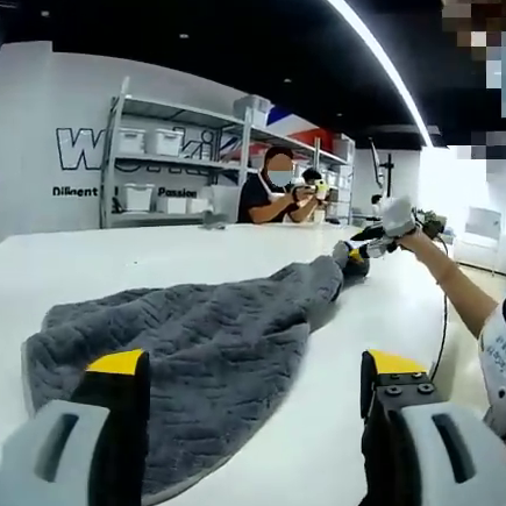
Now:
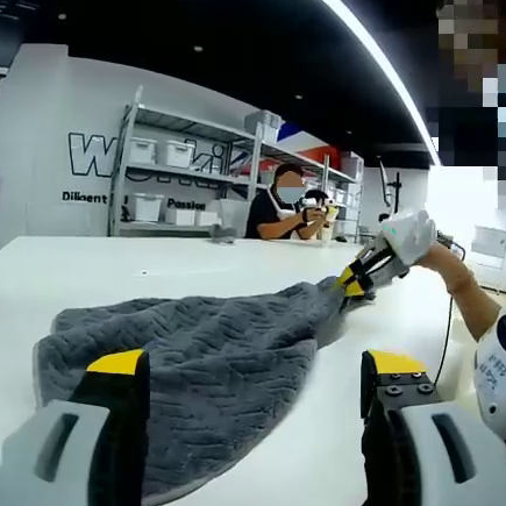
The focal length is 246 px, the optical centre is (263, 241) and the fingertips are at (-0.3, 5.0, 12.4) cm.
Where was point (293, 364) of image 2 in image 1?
[286, 350]
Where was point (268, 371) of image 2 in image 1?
[260, 359]
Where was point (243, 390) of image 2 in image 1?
[235, 379]
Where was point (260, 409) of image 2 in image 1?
[252, 399]
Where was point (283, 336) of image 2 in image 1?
[276, 321]
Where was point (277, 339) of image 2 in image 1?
[270, 324]
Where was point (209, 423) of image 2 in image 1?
[201, 417]
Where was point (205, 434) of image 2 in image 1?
[197, 428]
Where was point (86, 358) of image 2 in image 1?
[75, 354]
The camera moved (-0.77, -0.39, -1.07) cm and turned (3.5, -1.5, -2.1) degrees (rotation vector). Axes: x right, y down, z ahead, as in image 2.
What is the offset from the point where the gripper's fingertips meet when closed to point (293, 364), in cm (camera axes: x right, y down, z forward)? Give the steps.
In image 1: (286, 350)
Lens distortion: too large to triangulate
Estimated depth ≈ 25.9 cm
Right of the camera ≈ 3.6 cm
Down from the camera ≈ 14.3 cm
From the fingertips = (right, down, depth) - fingertips = (3.6, 14.3, 25.9) - (-0.3, 5.0, 12.4) = (3.9, 9.3, 13.5) cm
If I closed now, would that point be between the fingertips? no
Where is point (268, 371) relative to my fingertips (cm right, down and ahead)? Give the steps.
In image 1: (260, 359)
Lens distortion: too large to triangulate
Estimated depth ≈ 24.1 cm
Right of the camera ≈ 0.6 cm
Down from the camera ≈ 14.1 cm
From the fingertips = (right, down, depth) - fingertips = (0.6, 14.1, 24.1) - (-0.3, 5.0, 12.4) = (0.9, 9.1, 11.7) cm
If I closed now, would that point be between the fingertips? no
